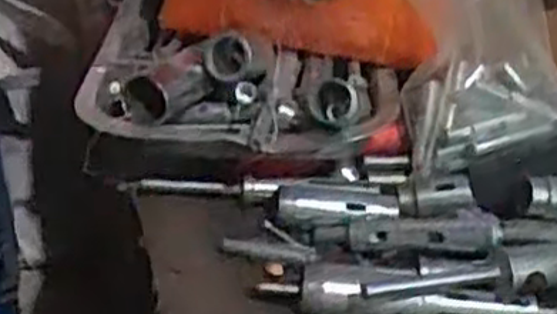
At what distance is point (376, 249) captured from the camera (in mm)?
509

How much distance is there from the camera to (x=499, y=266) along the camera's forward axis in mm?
471

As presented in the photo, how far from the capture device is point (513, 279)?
18.44 inches

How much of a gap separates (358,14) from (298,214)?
11.7 cm

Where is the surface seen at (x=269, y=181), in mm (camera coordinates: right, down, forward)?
(-5, 14, 544)

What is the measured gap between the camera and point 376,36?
543 mm

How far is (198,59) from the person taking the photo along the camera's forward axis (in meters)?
0.553

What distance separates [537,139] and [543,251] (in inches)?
3.75

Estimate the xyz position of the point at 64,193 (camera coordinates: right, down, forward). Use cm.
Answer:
(-27.5, 4.7, 123.5)

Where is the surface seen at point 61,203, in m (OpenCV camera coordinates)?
(-0.281, 0.060, 1.247)

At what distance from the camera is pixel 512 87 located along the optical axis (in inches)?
22.46

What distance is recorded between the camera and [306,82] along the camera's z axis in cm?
56.6

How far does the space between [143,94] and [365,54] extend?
13.6 cm

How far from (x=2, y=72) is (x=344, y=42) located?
66.5cm

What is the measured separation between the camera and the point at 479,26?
1.842ft

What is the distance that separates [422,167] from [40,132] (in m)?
0.696

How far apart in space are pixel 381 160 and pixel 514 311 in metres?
0.135

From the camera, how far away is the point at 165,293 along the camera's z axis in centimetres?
48.2
